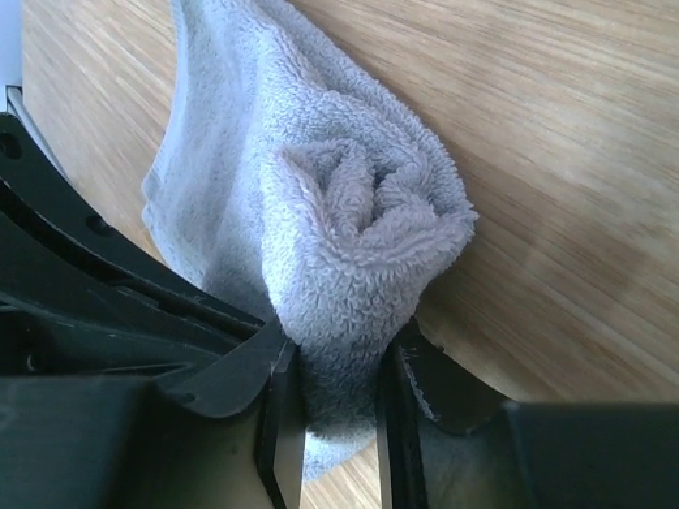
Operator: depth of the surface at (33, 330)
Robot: 15.4 cm from the camera.
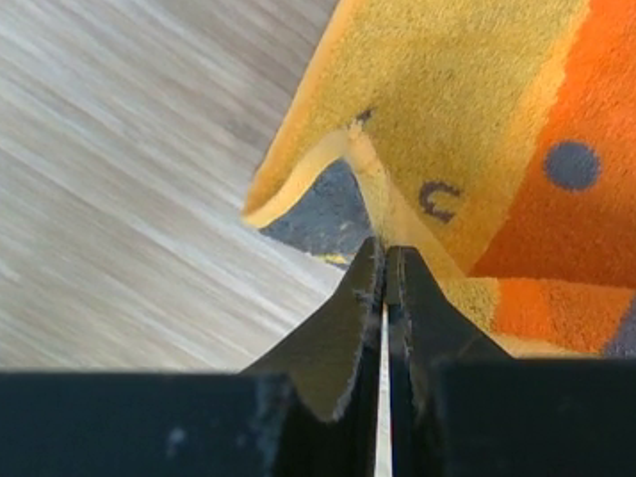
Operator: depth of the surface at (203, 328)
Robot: 27.1 cm from the camera.
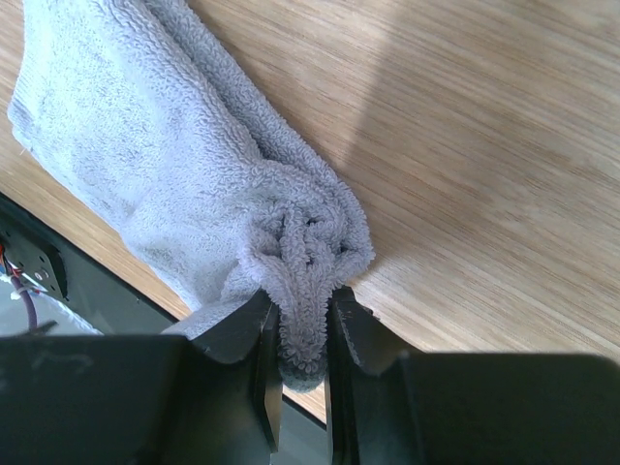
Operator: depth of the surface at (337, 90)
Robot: 11.4 cm from the camera.
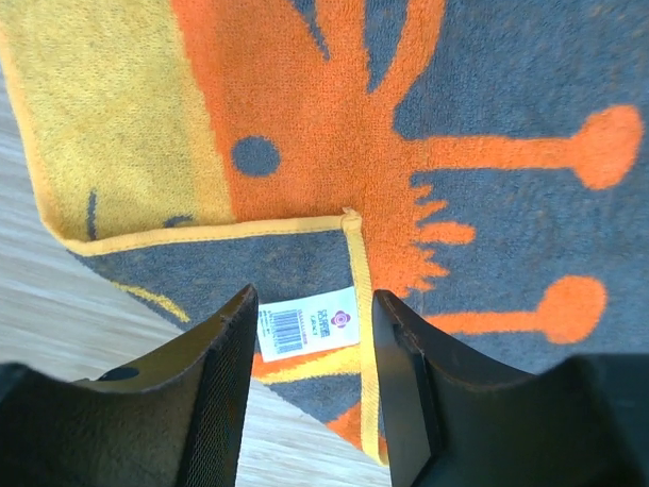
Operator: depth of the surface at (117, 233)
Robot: 18.9 cm from the camera.
